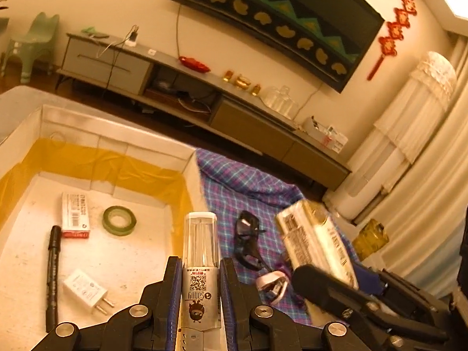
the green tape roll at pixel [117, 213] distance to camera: 333 millimetres
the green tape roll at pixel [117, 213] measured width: 48 millimetres
